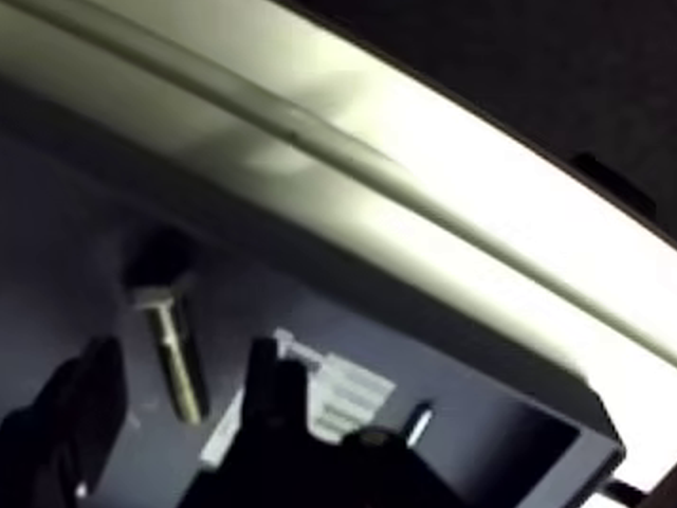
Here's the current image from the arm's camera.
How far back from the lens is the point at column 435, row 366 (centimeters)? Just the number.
19.0
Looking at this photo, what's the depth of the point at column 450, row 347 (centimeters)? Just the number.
16.6
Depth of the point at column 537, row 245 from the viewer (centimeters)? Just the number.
18.5
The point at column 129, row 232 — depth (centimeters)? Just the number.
17.6
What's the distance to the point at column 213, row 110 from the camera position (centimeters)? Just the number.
17.1
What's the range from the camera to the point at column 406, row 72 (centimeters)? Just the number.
16.8
